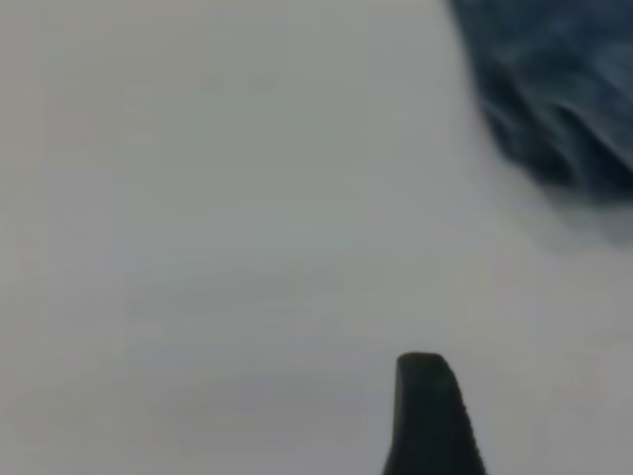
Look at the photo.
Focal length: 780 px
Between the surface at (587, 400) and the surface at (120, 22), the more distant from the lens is the surface at (120, 22).
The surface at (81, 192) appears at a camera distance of 54.0 cm.
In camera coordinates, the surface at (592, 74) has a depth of 58.5 cm.
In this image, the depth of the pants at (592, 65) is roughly 59.0 cm.
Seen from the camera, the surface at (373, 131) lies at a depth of 56.9 cm.
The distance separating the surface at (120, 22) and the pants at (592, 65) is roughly 37.1 cm.
